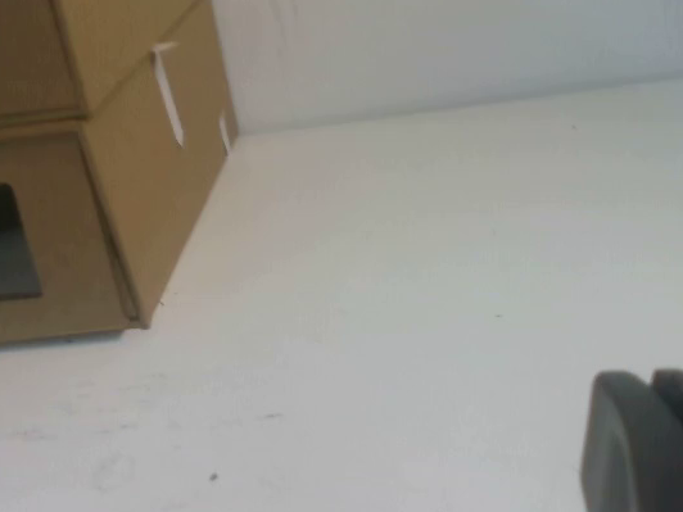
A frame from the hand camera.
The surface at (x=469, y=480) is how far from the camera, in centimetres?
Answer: 35.8 cm
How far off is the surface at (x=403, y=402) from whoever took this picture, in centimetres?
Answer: 41.4 cm
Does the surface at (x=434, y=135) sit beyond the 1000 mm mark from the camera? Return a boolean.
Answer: False
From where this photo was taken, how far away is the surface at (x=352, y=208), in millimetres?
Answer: 648 mm
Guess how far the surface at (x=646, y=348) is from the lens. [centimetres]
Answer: 43.0 cm
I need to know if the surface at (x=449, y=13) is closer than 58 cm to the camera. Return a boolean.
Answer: False
